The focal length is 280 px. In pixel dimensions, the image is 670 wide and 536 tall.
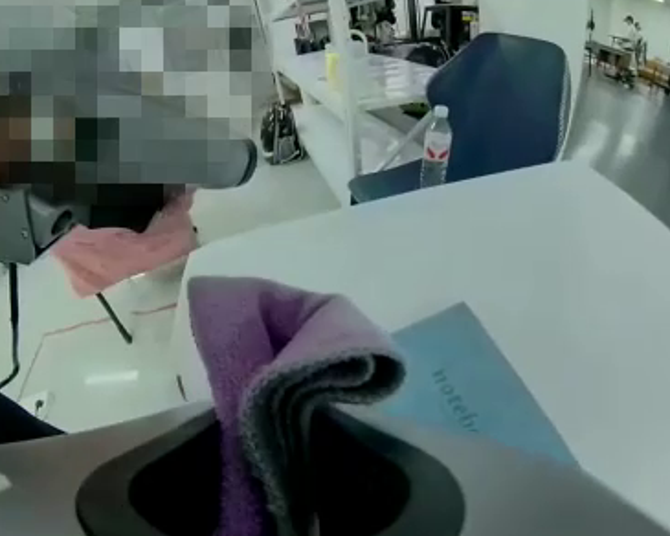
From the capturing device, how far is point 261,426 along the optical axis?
0.084 m

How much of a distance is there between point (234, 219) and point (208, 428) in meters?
1.647

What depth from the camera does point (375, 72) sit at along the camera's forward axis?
3.664ft

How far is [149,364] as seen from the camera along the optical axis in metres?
0.885

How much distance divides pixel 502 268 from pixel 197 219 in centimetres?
175.1

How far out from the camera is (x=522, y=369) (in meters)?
0.187

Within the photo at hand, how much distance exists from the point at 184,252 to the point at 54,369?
0.896m

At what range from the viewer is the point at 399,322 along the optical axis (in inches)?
8.77

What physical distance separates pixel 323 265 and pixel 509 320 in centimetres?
17.1

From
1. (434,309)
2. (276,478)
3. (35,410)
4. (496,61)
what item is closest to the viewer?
(276,478)

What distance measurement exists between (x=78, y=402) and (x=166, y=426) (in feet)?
4.124

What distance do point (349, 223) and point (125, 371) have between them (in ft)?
3.580

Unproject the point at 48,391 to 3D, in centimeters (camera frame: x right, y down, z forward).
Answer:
(-120.8, 57.0, 74.3)

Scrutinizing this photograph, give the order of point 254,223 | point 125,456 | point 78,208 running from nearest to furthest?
point 125,456, point 78,208, point 254,223

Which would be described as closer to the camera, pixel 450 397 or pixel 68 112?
pixel 68 112

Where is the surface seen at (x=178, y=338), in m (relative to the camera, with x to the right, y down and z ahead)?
(-0.137, 0.065, 0.217)

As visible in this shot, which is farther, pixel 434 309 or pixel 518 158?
pixel 518 158

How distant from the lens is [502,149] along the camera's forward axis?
2.002ft

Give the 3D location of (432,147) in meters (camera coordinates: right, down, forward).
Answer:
(0.243, -0.287, 0.644)

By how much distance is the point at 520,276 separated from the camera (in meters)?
0.246

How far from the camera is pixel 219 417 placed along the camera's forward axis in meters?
0.083

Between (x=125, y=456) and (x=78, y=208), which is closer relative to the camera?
(x=125, y=456)

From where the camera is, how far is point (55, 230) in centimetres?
10.3
